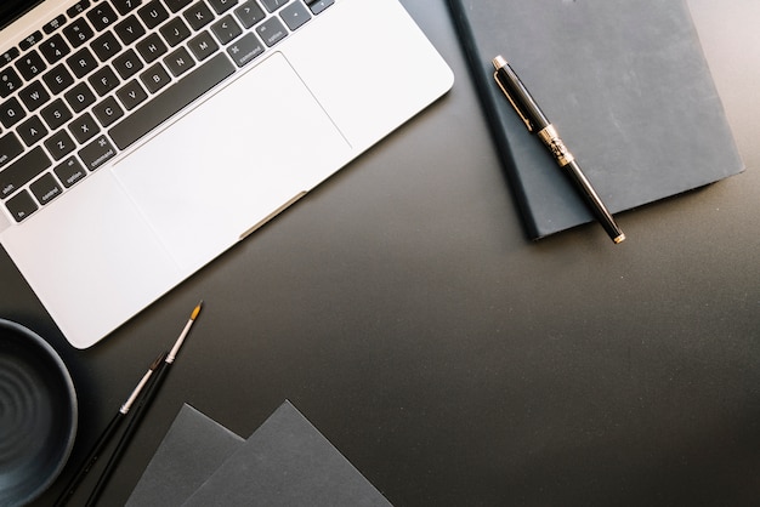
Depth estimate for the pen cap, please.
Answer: 0.615 m
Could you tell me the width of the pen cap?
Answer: 0.012 m
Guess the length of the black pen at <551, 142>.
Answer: 0.134 m
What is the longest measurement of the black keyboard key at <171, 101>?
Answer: 0.085 m
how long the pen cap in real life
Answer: 0.051 m
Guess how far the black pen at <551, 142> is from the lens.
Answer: 0.612 m
